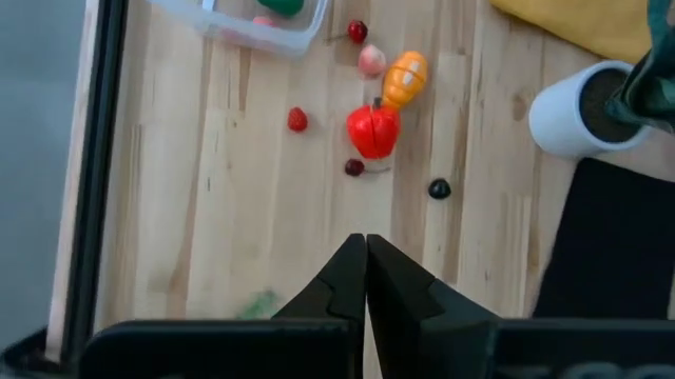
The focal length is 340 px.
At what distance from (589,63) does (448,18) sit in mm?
192

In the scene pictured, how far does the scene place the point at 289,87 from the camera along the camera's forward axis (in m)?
0.397

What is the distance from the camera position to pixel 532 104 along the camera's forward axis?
424 millimetres

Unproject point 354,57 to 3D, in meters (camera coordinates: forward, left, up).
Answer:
(0.405, -0.018, 0.161)

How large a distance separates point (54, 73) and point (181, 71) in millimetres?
1170

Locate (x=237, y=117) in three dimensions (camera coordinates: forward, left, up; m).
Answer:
(0.390, 0.116, 0.086)

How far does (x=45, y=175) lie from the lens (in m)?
1.164

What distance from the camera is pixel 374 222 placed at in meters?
0.402

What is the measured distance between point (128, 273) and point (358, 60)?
0.356m

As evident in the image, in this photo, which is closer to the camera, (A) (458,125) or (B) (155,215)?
(B) (155,215)

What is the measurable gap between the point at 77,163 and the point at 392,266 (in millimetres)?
407

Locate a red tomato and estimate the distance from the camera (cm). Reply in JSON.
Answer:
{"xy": [374, 130], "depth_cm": 35.5}

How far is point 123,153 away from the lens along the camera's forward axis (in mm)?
378

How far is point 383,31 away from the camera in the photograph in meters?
0.409

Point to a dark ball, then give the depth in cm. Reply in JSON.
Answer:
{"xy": [440, 190], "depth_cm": 39.1}

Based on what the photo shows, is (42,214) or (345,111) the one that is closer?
(345,111)

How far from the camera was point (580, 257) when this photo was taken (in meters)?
0.415

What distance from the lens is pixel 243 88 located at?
39.2 centimetres

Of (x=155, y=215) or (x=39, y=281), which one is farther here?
(x=39, y=281)
